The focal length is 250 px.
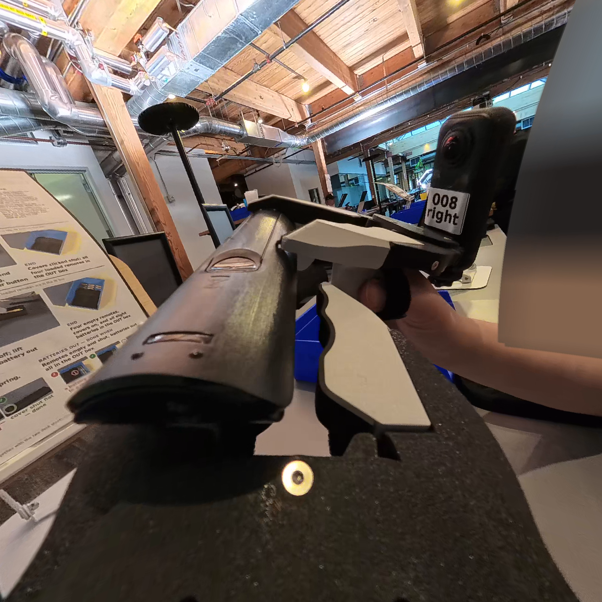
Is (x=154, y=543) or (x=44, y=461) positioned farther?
(x=44, y=461)

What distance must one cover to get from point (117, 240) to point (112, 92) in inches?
108.59

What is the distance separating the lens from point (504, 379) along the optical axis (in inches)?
9.50

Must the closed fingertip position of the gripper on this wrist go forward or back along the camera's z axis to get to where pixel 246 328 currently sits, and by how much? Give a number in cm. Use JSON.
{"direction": "back", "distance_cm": 7.5}

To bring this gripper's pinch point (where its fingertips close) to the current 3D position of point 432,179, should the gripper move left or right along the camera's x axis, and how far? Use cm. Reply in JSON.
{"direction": "right", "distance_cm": 10.6}

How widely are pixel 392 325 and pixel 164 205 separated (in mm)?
3245

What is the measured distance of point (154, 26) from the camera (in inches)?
84.20

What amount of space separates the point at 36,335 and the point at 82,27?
3397 millimetres

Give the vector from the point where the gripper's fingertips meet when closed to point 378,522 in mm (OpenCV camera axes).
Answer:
(14, 46, -100)

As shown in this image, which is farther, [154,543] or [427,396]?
[427,396]

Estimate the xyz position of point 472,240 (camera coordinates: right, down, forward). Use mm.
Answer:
(133, -47, 195)

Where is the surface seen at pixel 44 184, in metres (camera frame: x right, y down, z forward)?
(-3.127, -1.417, 3.081)

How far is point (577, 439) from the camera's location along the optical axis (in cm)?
27.7

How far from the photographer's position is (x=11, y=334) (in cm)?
30.8

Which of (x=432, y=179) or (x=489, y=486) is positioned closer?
(x=489, y=486)

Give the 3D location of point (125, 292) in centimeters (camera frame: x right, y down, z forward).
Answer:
(-28.9, -1.4, 41.5)

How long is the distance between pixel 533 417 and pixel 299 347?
12.95 inches

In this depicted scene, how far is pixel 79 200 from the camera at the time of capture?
3.37 metres

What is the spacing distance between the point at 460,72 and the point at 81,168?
6291 mm

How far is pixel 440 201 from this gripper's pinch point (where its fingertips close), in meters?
0.14

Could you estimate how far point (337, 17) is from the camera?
11.344 ft

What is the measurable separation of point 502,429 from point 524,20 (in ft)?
20.75

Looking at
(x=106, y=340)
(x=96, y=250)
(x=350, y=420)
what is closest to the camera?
(x=350, y=420)

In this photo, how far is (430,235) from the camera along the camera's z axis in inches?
7.17

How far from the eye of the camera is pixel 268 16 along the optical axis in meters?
2.06

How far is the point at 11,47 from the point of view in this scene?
2109mm

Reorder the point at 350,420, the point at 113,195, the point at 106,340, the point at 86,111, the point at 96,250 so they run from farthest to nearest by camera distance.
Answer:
the point at 113,195 → the point at 86,111 → the point at 96,250 → the point at 106,340 → the point at 350,420
